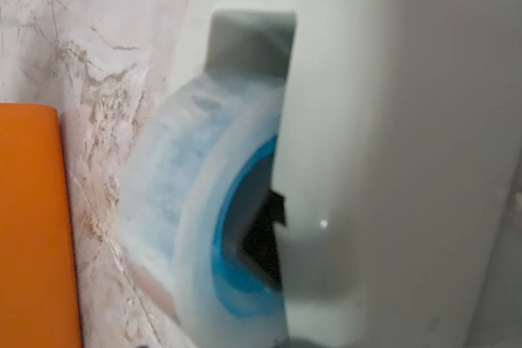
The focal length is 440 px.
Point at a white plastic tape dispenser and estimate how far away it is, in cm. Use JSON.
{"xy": [315, 179], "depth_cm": 6.5}
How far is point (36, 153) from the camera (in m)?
0.27
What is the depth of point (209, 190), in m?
0.07
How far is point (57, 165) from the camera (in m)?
0.28
